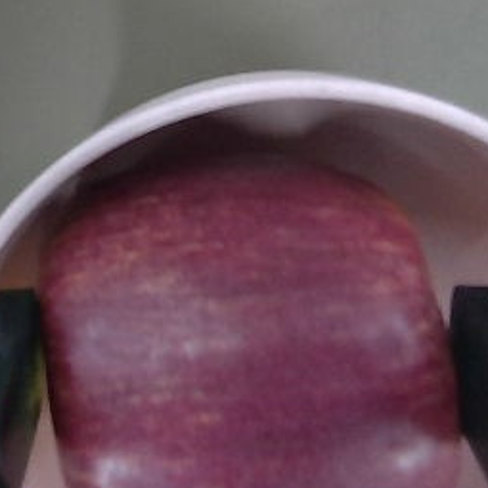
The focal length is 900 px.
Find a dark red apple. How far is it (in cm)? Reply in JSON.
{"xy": [253, 387], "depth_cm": 13.2}
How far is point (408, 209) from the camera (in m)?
0.191
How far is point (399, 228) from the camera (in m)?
0.149
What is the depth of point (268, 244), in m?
0.140
